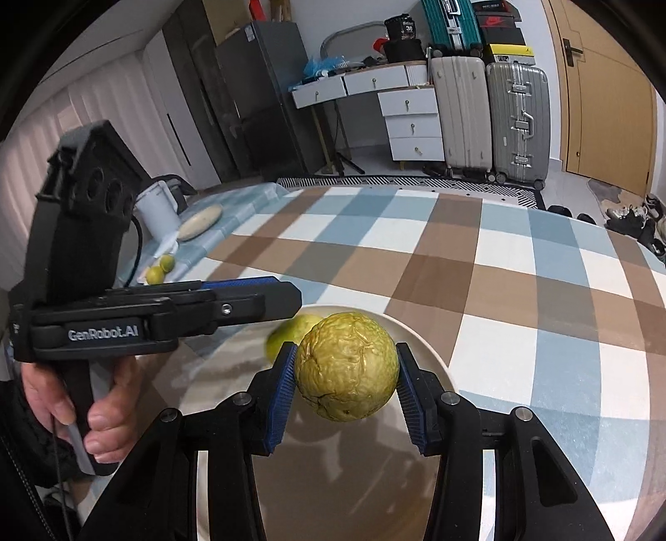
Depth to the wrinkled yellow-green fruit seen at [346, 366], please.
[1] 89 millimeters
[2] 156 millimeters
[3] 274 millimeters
1
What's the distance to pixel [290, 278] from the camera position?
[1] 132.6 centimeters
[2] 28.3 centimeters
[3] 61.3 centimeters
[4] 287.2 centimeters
2
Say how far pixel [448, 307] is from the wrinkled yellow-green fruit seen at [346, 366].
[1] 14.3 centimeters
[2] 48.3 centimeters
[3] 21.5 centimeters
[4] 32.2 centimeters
1
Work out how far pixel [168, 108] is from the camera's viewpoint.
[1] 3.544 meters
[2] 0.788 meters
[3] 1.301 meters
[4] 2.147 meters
4
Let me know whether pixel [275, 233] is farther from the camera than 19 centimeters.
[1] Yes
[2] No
1
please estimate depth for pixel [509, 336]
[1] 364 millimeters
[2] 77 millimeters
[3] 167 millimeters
3
